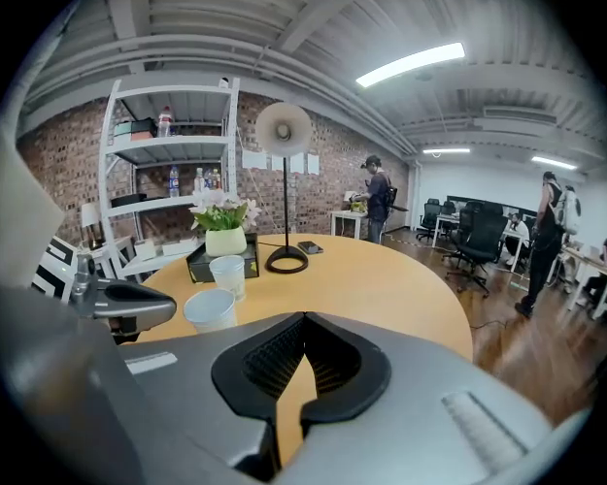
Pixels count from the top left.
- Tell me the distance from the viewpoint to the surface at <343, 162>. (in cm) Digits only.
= 230.8
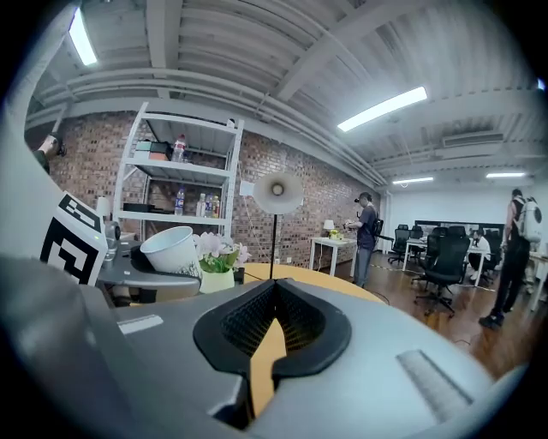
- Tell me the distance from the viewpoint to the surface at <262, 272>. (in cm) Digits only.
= 73.3
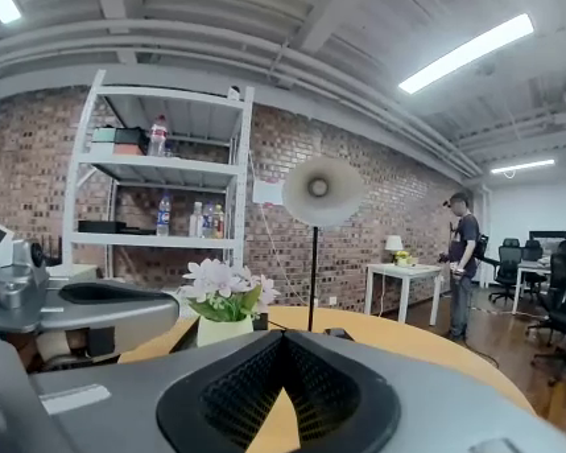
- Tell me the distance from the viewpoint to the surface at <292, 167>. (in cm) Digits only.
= 189.0
